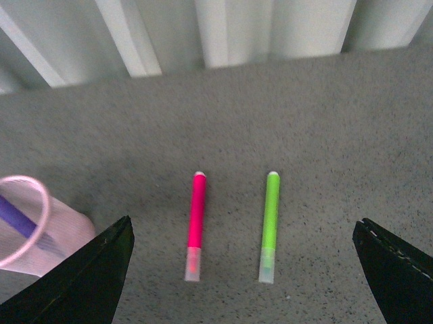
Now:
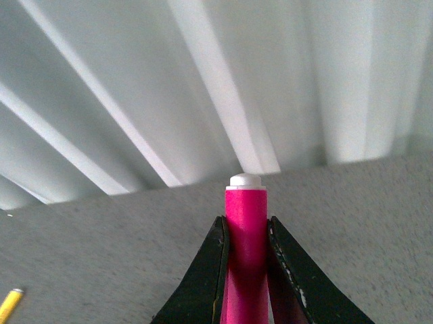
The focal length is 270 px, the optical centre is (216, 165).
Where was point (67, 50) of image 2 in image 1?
out of view
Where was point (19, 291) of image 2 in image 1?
out of view
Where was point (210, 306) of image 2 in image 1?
on the gripper
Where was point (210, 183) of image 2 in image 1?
[95, 84]
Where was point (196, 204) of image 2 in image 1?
[81, 102]
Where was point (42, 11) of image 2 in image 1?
out of view
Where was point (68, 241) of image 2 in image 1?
out of view
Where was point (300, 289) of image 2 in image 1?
on the gripper
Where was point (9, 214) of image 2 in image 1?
out of view
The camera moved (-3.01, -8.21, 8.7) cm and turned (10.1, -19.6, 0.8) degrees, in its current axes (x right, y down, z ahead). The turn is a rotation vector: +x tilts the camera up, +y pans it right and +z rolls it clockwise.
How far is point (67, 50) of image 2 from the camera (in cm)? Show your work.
In image 1: out of view, so can't triangulate
Depth by eye: about 27.6 cm
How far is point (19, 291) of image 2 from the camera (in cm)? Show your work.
In image 1: out of view, so can't triangulate
Depth by eye: about 43.6 cm
